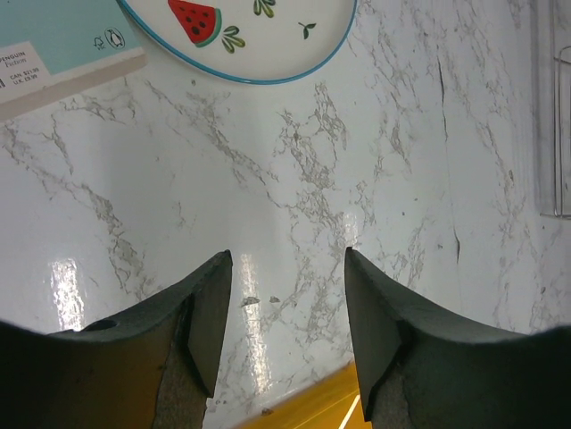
Less than 7 in between the lens and the marble table at (294, 179)? True or false?
false
How much farther from the viewer is the spot at (300, 65) than the spot at (150, 72), in inches?
1.7 in
So is the spot at (267, 167) further from the camera than 23 in, would you say? True or false?
false
Is the watermelon plate at (250, 36) less than 20 in away from where the picture was taken? True or false?
true
Tell me the distance from the viewpoint to the teal book at (53, 45). In inches, please.
7.7 in
How much more distant from the viewpoint is the spot at (397, 213) than the spot at (136, 41), in inches?
5.0 in
The watermelon plate at (250, 36) and the teal book at (53, 45): distance, in inches?
5.2 in
